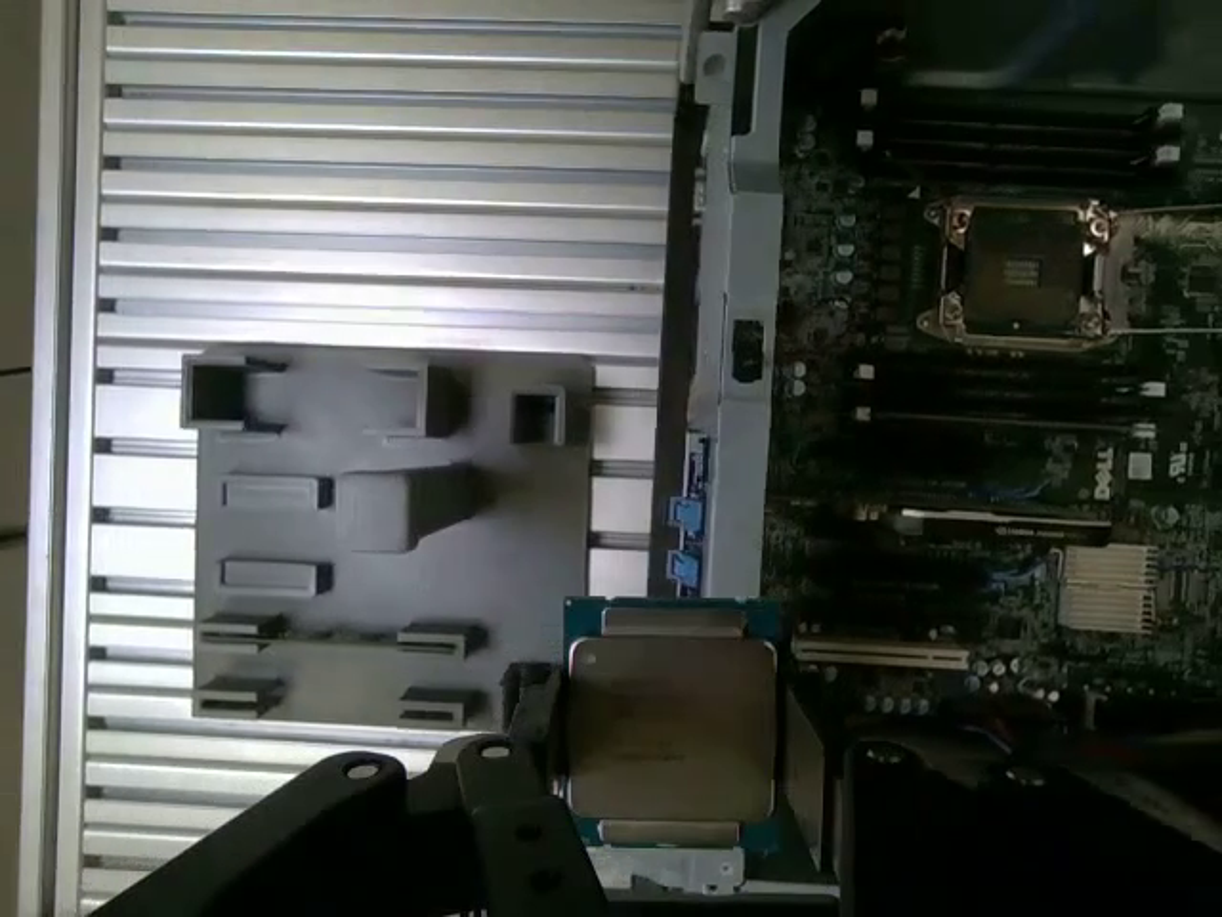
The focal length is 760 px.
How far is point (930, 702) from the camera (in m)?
0.386
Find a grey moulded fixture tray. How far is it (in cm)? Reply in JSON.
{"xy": [392, 516], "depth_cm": 27.4}
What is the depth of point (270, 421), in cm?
41.6
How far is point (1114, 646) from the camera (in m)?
0.387
